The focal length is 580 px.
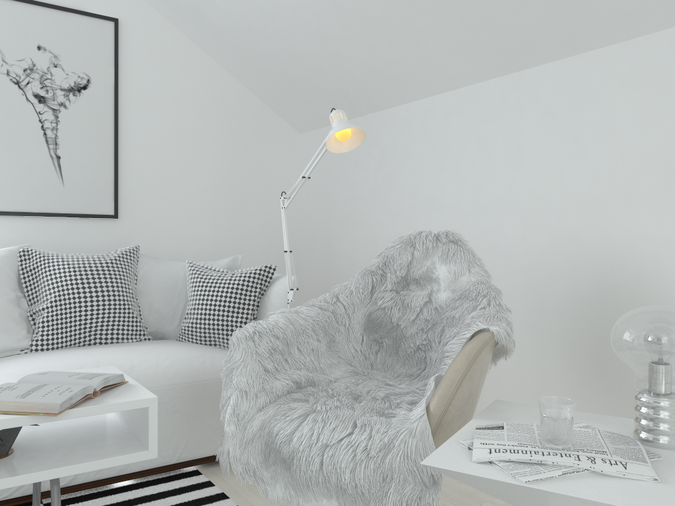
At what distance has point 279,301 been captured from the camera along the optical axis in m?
2.60

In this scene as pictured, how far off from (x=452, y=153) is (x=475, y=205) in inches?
11.2

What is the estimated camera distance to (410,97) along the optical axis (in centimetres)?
288

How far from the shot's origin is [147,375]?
7.36 ft

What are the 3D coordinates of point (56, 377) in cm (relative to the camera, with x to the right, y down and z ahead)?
(-75, 33, 156)

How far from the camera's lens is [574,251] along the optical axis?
2180mm

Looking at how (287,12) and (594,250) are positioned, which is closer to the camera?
(594,250)

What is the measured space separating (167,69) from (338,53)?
107 centimetres

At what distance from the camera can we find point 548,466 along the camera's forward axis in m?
1.04

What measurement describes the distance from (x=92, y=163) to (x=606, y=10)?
248 cm

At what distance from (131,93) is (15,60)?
0.56m

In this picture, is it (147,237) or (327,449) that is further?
(147,237)

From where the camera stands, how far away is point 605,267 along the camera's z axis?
208cm

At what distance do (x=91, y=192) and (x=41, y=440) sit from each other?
178 cm

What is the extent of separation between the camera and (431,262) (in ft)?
6.68

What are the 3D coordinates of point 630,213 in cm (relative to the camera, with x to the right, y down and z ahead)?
(100, -14, 200)

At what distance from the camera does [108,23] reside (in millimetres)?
3108

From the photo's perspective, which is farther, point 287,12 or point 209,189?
point 209,189

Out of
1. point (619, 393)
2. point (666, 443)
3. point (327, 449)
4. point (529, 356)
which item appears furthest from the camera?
point (529, 356)

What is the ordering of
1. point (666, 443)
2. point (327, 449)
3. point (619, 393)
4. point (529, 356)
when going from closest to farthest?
point (666, 443)
point (327, 449)
point (619, 393)
point (529, 356)

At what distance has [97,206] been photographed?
310cm

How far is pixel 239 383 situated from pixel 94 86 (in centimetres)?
215

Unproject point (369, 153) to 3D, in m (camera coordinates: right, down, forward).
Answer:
(0.18, -0.54, 3.20)
